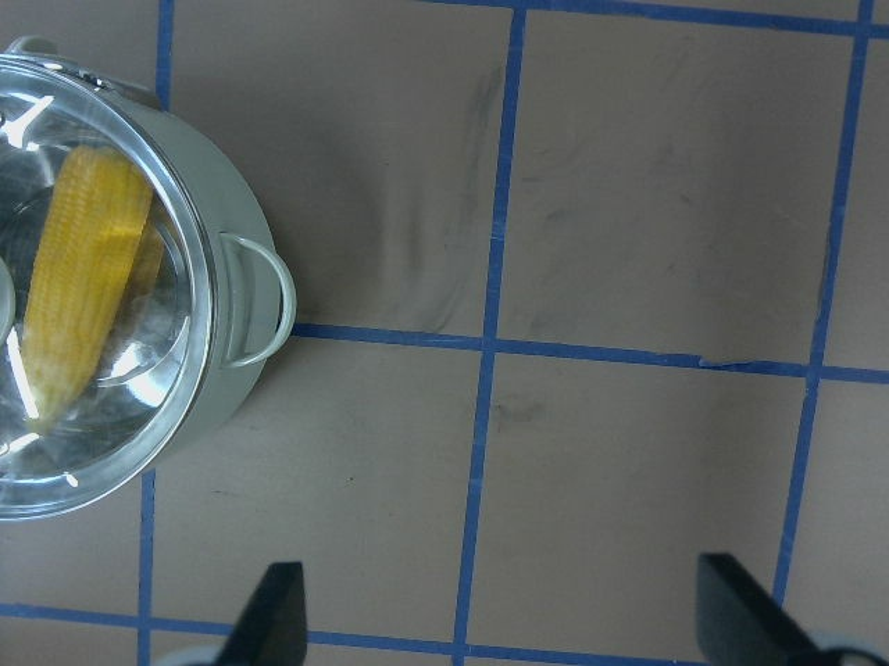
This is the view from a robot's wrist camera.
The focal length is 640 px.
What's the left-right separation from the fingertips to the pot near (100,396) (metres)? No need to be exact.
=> 0.23 m left
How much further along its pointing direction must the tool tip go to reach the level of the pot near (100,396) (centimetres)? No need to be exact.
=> Approximately 24 cm
